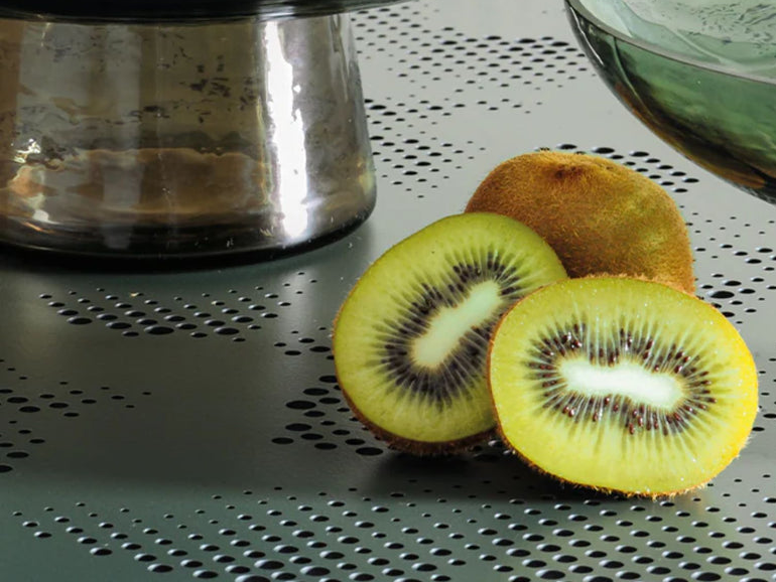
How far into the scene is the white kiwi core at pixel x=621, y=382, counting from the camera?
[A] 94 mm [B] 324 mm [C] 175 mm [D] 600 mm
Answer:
[D] 600 mm
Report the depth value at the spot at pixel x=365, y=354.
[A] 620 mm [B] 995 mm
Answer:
[A] 620 mm
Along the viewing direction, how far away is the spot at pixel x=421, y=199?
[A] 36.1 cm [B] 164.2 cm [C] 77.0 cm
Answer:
[C] 77.0 cm
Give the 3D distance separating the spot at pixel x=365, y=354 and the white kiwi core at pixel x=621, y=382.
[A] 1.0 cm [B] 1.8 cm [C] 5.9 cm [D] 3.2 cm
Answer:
[C] 5.9 cm
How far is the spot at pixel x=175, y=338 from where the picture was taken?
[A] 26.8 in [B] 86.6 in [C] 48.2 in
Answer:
[A] 26.8 in
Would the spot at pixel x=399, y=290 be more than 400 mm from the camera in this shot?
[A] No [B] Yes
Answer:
[B] Yes
